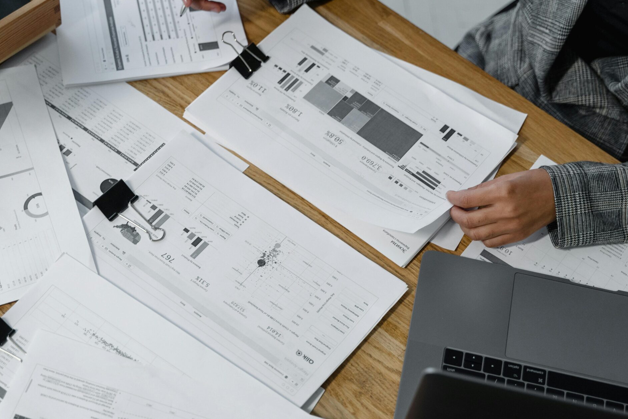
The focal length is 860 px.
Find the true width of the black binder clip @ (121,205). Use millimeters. 31 millimeters
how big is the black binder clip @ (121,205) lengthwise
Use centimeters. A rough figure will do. 6 centimeters
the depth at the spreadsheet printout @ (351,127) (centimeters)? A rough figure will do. 77 centimeters
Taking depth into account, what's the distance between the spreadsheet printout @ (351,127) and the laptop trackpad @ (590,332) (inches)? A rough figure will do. 10 inches
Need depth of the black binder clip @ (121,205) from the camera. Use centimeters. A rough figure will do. 71 centimeters
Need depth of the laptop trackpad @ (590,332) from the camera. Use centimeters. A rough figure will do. 67 centimeters
